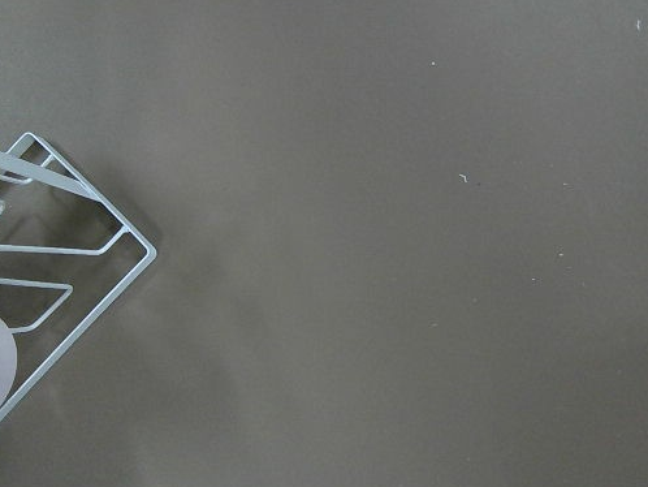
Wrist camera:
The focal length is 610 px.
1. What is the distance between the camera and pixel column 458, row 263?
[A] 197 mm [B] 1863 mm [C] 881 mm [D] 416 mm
D
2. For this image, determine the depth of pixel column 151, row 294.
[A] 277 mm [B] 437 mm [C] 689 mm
B
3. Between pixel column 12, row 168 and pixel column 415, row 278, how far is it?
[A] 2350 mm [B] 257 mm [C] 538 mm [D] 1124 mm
B
